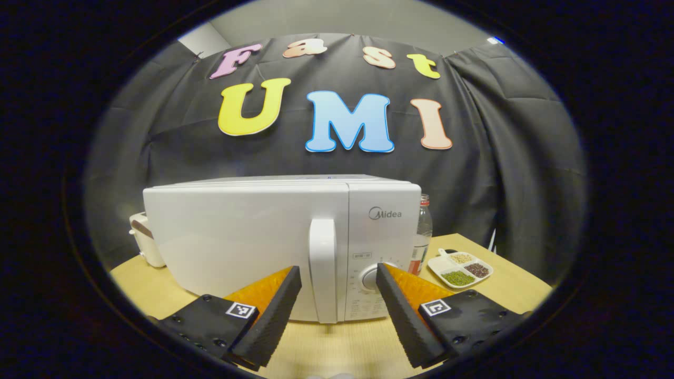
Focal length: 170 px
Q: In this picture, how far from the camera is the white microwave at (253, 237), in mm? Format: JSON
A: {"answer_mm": 159}
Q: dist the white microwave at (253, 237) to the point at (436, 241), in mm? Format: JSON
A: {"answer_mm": 588}
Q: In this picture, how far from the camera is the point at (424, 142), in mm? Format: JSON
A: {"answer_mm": 628}
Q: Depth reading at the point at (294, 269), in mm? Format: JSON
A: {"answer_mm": 136}
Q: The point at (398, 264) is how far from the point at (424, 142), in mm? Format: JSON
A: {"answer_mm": 644}
